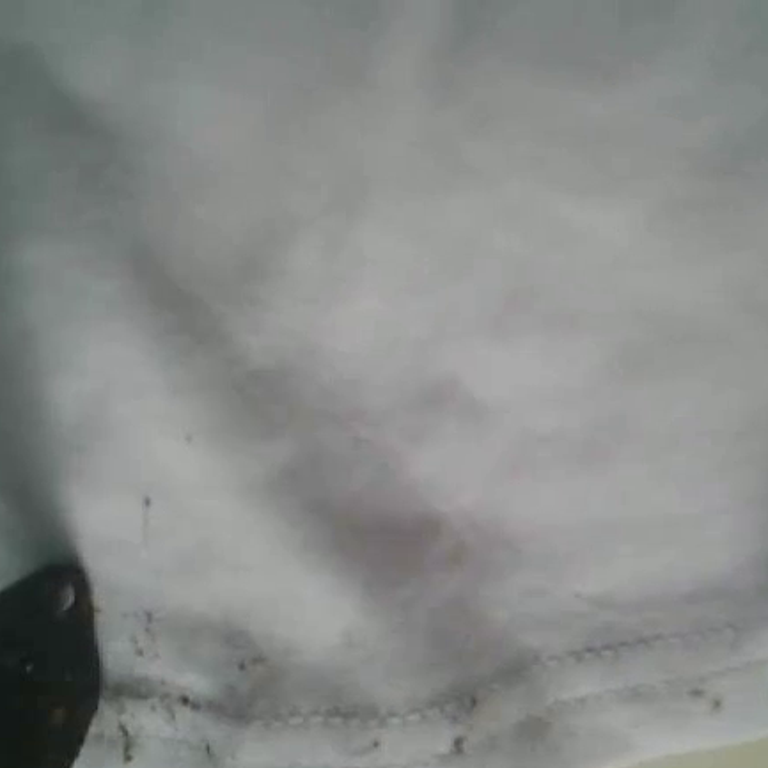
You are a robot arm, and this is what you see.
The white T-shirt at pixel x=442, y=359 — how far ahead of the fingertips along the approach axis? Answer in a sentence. The forward offset of the white T-shirt at pixel x=442, y=359 from the gripper's fingertips along the approach axis is 0.9 centimeters.
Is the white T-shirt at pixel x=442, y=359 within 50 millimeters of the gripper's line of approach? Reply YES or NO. YES.
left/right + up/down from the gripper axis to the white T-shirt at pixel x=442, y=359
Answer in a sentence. The in-plane displacement from the gripper axis to the white T-shirt at pixel x=442, y=359 amounts to 0.1 centimeters right and 3.5 centimeters up.
